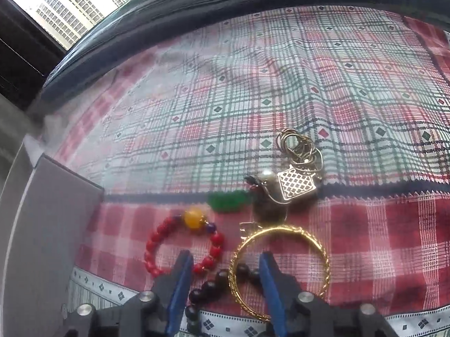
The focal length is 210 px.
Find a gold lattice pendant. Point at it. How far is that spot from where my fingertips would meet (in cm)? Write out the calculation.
Where the fingertips would meet: pixel (226, 257), depth ≈ 12.9 cm
Gold lattice pendant: pixel (297, 184), depth ≈ 14.4 cm
Ahead = object depth - fingertip depth = 14.4 - 12.9 = 1.5 cm
Right of the fingertips ≈ 5.0 cm
Down from the fingertips ≈ -4.7 cm
Total distance = √(ahead² + right² + down²) = √(1.5² + 5.0² + (-4.7)²) = 7.0 cm
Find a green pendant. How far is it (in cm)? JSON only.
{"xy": [222, 201], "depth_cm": 16.7}
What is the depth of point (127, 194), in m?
0.220
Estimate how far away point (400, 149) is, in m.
0.125
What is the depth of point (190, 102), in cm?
23.5
